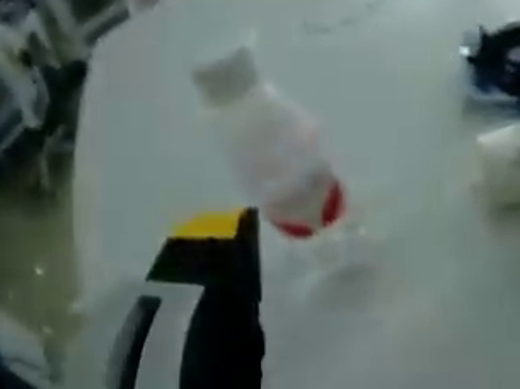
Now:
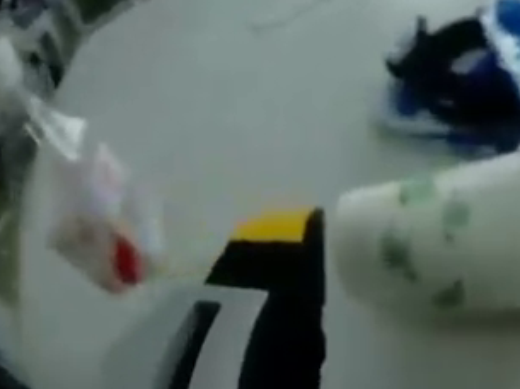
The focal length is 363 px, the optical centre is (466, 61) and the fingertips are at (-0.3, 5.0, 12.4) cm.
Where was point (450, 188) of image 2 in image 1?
out of view
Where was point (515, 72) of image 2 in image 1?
out of view
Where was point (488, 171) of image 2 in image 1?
out of view
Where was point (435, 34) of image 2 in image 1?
[494, 36]
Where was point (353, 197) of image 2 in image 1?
[487, 136]
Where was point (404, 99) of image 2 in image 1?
[480, 80]
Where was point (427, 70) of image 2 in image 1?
[493, 60]
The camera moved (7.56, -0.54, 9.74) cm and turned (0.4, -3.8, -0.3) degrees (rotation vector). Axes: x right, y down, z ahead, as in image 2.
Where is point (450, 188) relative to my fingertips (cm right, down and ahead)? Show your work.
In image 1: out of view, so can't triangulate
Depth ≈ 13.0 cm
Right of the camera ≈ -0.6 cm
Down from the camera ≈ 4.8 cm
From the fingertips = (right, down, depth) − fingertips = (-0.6, 4.8, 13.0) − (-0.3, 5.0, 12.4) = (-0.3, -0.2, 0.6) cm
Would closing now pinch that exact spot? maybe
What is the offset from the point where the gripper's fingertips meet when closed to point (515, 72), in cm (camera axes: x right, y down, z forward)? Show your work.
In image 1: out of view, so can't triangulate
Depth ≈ 20.0 cm
Right of the camera = (x − centre x) × depth / focal length = (515 − 466) × 20.0 / 363 = 2.7 cm
Down from the camera = (y − centre y) × depth / focal length = (72 − 61) × 20.0 / 363 = 0.6 cm
From the fingertips = (right, down, depth) − fingertips = (2.7, 0.6, 20.0) − (-0.3, 5.0, 12.4) = (3.0, -4.4, 7.6) cm
Would closing now pinch that exact spot? no
